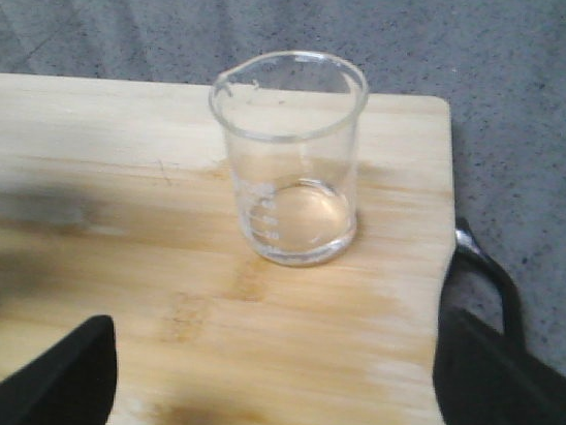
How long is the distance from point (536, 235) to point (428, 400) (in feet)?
0.330

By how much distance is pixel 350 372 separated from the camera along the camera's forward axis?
0.501ft

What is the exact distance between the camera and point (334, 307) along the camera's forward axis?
0.170 m

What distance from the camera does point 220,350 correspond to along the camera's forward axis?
0.528 feet

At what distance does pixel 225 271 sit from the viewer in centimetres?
18.4

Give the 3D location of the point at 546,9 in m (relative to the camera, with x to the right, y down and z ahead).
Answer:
(0.185, -0.142, 0.357)

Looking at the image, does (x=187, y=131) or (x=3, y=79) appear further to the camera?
(x=3, y=79)

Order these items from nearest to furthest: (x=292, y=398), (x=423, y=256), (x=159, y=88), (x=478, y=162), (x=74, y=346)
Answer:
(x=74, y=346) → (x=292, y=398) → (x=423, y=256) → (x=478, y=162) → (x=159, y=88)

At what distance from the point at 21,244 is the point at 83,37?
8.96 inches

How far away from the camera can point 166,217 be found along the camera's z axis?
206 mm

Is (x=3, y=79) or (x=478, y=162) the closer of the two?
(x=478, y=162)

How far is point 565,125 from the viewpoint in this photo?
26.2 centimetres

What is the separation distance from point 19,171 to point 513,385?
22.3cm

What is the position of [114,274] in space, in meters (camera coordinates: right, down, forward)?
(-0.062, 0.023, 0.186)

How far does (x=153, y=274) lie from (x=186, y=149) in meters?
0.074

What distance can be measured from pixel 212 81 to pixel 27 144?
11.7cm

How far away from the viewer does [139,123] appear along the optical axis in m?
0.256

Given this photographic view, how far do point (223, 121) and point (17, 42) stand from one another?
301 millimetres

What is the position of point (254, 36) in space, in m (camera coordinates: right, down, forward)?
(-0.020, -0.124, 0.358)

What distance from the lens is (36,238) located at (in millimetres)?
201

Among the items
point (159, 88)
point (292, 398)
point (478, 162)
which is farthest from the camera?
point (159, 88)

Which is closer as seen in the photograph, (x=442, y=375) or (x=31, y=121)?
(x=442, y=375)

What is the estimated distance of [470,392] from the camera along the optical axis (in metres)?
0.101
